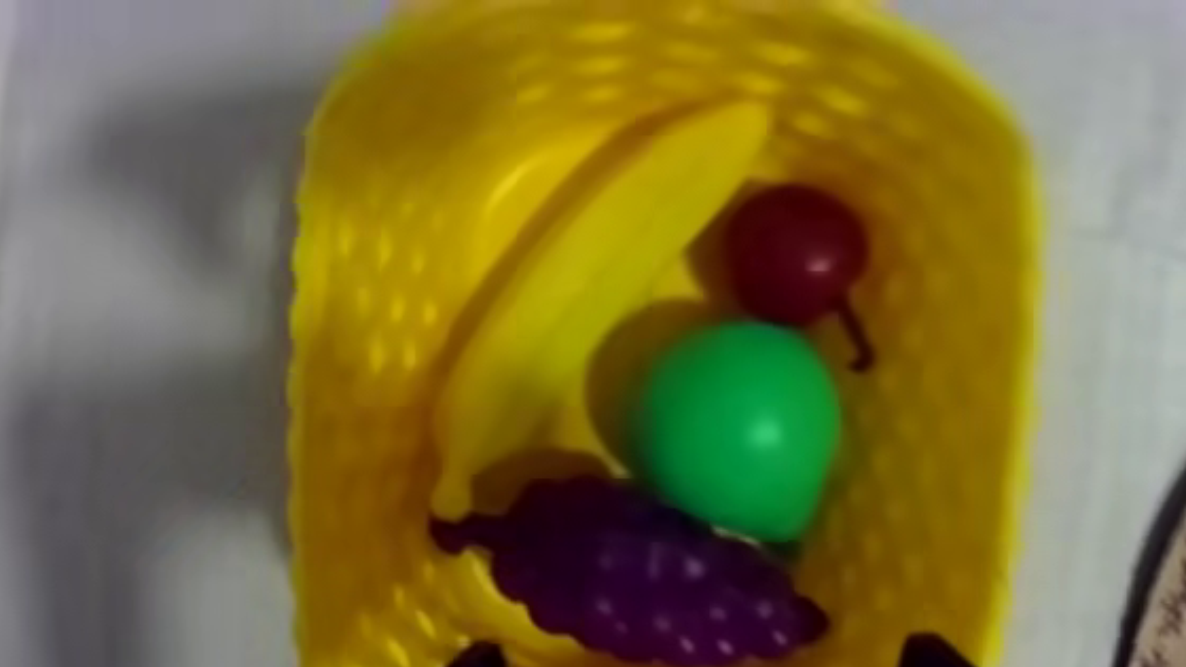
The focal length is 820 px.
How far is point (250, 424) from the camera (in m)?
0.296
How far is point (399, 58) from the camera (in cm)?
17.8
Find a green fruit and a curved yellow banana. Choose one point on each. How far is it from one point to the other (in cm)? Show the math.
Green fruit: pixel (738, 407), depth: about 24.1 cm
Curved yellow banana: pixel (649, 197), depth: about 25.7 cm
Gap across the image: about 7.2 cm
Depth gap = 25.7 - 24.1 = 1.6 cm
Distance = sqrt(gap across the image^2 + depth gap^2) = sqrt(7.2^2 + 1.6^2) = 7.4 cm
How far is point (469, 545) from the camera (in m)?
0.266
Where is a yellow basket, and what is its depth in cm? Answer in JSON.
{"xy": [486, 92], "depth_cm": 21.6}
